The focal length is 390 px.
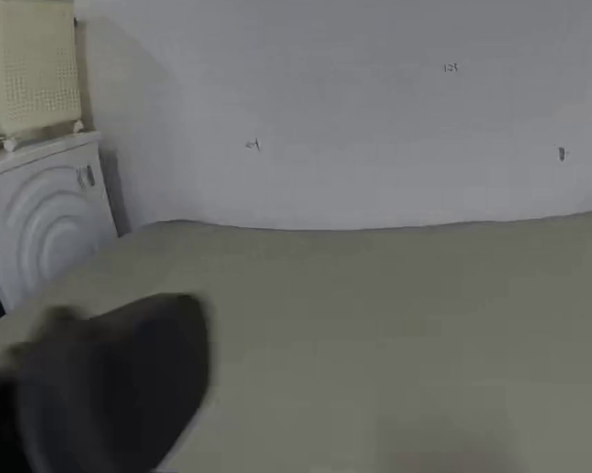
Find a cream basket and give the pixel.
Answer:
[28,70]

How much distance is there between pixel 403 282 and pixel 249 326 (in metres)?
0.345

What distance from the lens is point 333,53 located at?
1.050m

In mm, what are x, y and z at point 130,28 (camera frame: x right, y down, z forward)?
(-660, -689, 1248)

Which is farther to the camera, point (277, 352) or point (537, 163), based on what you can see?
point (537, 163)

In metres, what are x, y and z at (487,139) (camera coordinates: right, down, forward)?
(0.547, -0.269, 1.004)

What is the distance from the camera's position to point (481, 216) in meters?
1.102

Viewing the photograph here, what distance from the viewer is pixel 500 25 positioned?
0.855 metres

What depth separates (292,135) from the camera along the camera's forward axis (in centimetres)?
119.4

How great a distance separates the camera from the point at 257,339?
748 millimetres

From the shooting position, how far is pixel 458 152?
104.7cm

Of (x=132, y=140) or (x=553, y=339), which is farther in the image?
(x=132, y=140)

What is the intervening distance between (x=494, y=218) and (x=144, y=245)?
1101 millimetres

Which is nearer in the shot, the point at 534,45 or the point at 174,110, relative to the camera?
the point at 534,45

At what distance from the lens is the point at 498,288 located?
0.743m

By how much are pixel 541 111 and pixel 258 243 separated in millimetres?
928

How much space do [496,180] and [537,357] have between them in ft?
2.184

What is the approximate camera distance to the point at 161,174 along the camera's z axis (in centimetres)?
143.0
